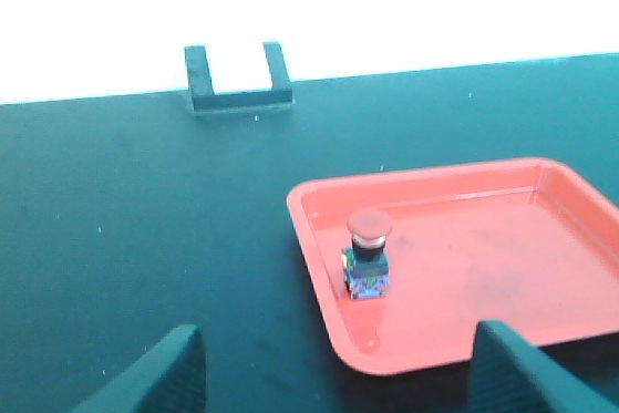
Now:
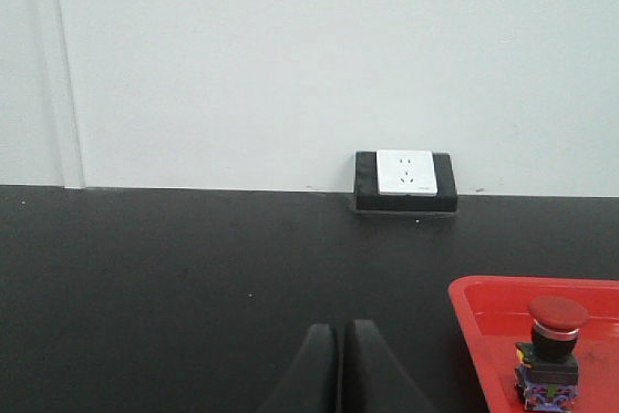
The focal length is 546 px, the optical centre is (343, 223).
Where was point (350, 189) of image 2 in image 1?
[184, 86]
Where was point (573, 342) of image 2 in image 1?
[382, 247]
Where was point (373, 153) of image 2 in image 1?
[202, 47]
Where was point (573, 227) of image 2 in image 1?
[395, 108]
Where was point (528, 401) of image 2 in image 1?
[353, 292]
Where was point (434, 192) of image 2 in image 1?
[269, 85]
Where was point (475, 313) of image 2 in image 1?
[312, 216]
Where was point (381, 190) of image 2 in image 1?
[216, 91]
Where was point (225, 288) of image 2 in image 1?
[72, 224]
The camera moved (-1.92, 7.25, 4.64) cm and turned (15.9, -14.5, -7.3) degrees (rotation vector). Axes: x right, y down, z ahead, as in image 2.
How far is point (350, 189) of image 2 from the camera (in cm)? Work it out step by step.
Match in image 1: (184, 86)
Lens distortion: small
With the camera's turn undone = (184, 86) rotated by (-15.9, 14.5, 7.3) degrees = (337, 234)
Disparity in y = 234 - 189 = 45 px
Pixels from centre = 234 - 223 = 11 px
Depth = (focal length × move down - pixels from centre × move ahead) / disparity = (546 × 7.25 - 11 × 4.64) / 45 = (3958.5 - 51.04) / 45 = 3907.46 / 45 = 86.8 cm
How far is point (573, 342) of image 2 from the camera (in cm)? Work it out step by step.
Match in image 1: (382, 247)
Lens distortion: small
With the camera's turn undone = (382, 247) rotated by (-15.9, 14.5, 7.3) degrees = (519, 426)
Disparity in y = 426 - 342 = 84 px
Pixels from centre = 426 - 223 = 203 px
Depth = (focal length × move down - pixels from centre × move ahead) / disparity = (546 × 7.25 - 203 × 4.64) / 84 = (3958.5 - 941.92) / 84 = 3016.58 / 84 = 35.9 cm
